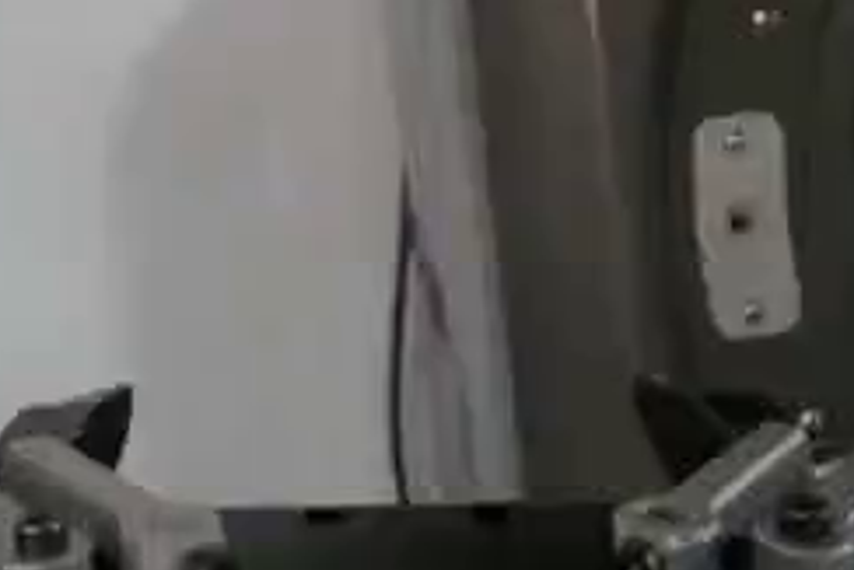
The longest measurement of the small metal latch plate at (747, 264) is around 8.3 centimeters.
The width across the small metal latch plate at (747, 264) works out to 3.5 centimeters.
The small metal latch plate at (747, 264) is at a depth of 43.6 centimeters.
